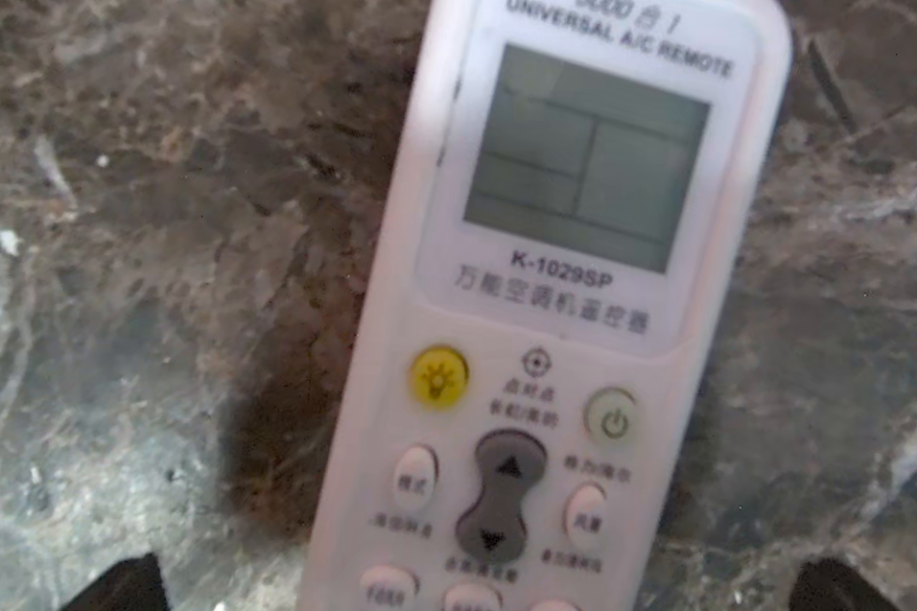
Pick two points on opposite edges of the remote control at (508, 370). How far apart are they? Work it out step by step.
Real size: about 4.9 cm
Edge pixels: (357, 336), (690, 412)
Size in the image = sqrt((690 - 357)^2 + (412 - 336)^2) = 342 px
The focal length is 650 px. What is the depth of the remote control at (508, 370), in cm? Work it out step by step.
Distance = focal length * real size / size in the image = 650 * 4.9 / 342 = 9.3 cm
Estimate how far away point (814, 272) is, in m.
0.115
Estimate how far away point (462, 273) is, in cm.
8.9
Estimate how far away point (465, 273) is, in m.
0.089
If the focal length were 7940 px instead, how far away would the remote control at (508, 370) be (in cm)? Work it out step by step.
Distance = focal length * real size / size in the image = 7940 * 4.9 / 342 = 113.8 cm
